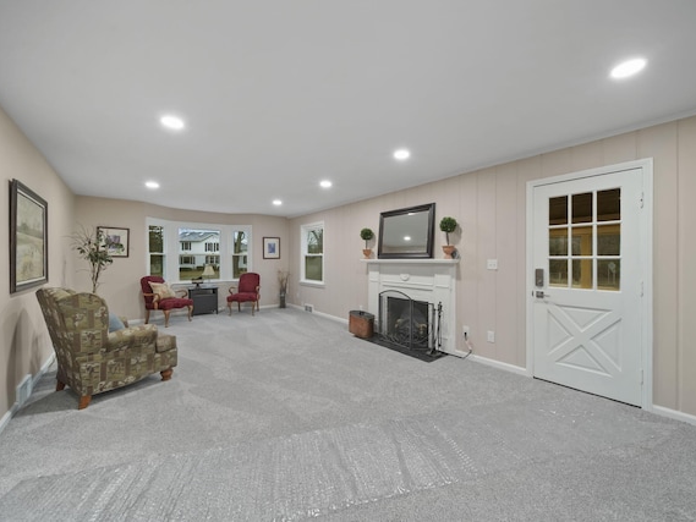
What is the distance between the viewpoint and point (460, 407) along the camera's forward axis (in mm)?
2523

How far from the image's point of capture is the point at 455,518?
1437 mm

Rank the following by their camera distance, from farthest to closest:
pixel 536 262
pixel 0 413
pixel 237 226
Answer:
1. pixel 237 226
2. pixel 536 262
3. pixel 0 413

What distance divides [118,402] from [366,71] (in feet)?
10.5

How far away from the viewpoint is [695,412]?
2.19 meters

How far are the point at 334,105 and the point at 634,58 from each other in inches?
69.6

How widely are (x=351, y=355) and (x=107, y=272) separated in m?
4.83

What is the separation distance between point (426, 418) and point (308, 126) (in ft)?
8.30

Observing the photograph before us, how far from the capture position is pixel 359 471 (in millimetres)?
1774

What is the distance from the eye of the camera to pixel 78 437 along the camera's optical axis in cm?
218

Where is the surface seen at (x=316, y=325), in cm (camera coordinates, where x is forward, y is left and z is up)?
(569, 58, -120)

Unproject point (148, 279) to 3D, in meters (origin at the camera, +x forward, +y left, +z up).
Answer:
(5.98, 3.77, -0.35)

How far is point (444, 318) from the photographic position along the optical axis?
4.02 metres

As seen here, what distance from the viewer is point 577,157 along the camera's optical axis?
2822 millimetres

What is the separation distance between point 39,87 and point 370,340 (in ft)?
13.7

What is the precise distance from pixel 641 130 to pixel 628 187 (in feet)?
1.53

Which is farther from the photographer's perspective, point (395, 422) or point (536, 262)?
point (536, 262)

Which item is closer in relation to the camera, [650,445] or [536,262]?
[650,445]

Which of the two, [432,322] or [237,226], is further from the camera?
[237,226]

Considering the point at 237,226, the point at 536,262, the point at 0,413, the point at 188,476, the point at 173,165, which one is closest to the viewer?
the point at 188,476

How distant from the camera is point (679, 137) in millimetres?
2268

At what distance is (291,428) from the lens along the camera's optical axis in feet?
7.38

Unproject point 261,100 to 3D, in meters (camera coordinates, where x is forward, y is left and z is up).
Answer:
(2.17, 0.60, 1.12)
